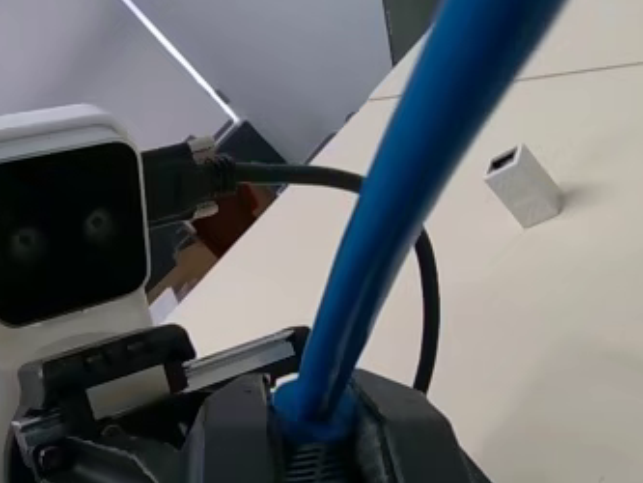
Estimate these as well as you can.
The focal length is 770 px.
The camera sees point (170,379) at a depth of 16.7 cm.
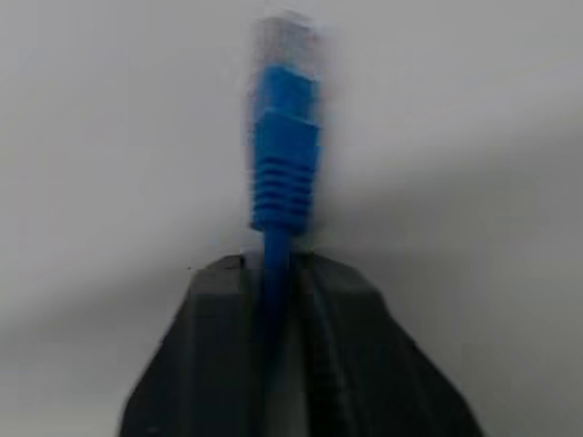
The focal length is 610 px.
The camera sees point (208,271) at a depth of 8.0 cm.
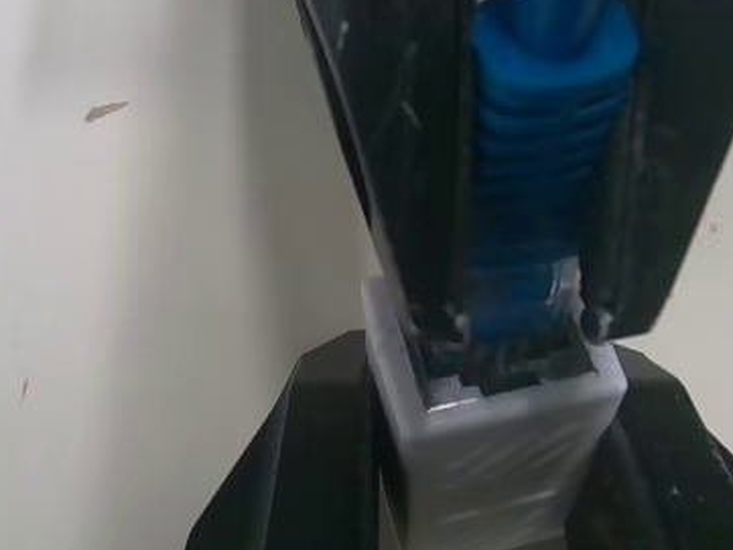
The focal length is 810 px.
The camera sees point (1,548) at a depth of 9.5 cm.
